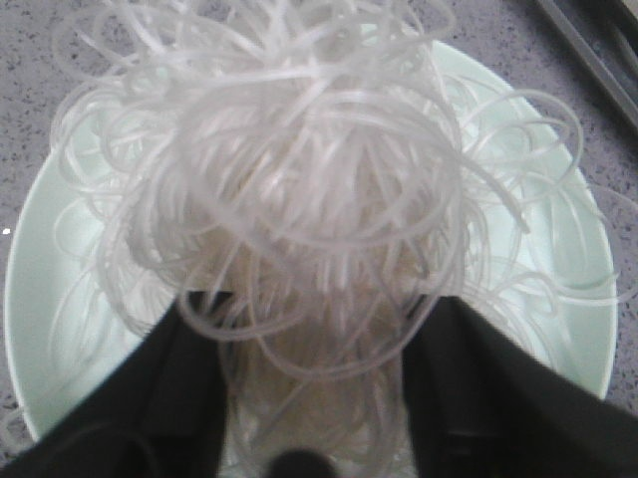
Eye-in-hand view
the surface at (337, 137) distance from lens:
11 centimeters
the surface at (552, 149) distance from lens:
17 centimeters
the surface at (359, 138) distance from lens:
11 centimeters
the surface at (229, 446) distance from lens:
11 centimeters
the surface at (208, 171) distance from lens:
11 centimeters
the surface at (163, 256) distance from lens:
12 centimeters
